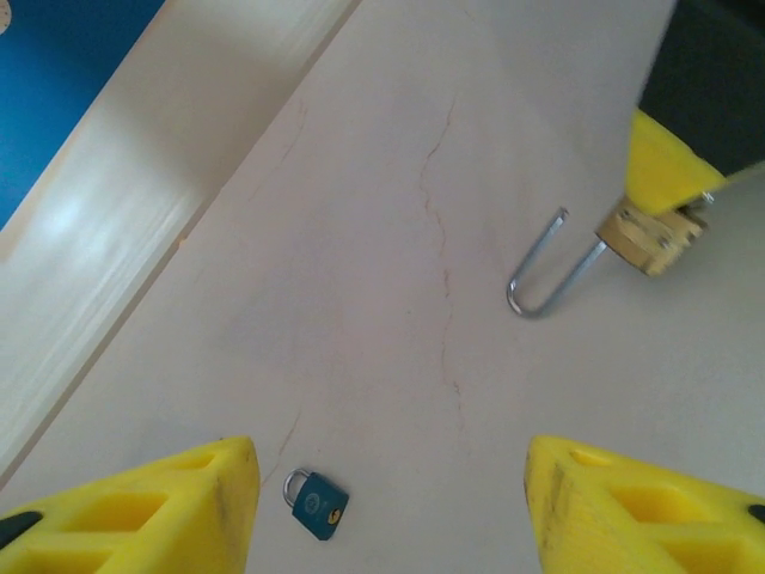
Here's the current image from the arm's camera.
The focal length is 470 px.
**Question:** If I poke the left side of the long shackle at (544,269), as seen in the image, does it move closer to the small blue padlock at (318,504)?
**Answer:** no

**Question:** If a vertical line swept across the image from left to right, which would it hit last: the small blue padlock at (318,504) or the long shackle at (544,269)?
**Answer:** the long shackle

